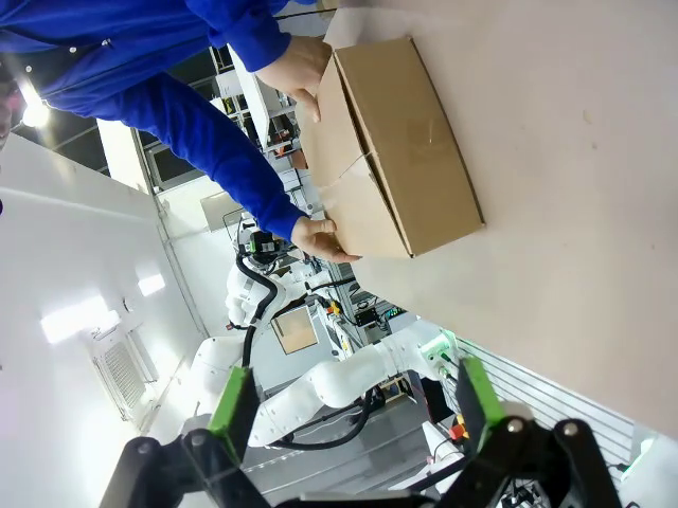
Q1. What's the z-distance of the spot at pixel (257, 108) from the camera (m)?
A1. Roughly 1.799 metres.

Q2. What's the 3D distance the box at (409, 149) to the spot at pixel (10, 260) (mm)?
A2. Roughly 2501 millimetres.

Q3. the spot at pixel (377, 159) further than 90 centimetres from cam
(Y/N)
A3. N.

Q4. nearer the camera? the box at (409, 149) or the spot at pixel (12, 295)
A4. The box at (409, 149).

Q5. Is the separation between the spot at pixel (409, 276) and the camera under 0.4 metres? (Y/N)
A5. N.

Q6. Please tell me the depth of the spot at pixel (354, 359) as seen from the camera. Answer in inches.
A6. Roughly 38.1 inches.

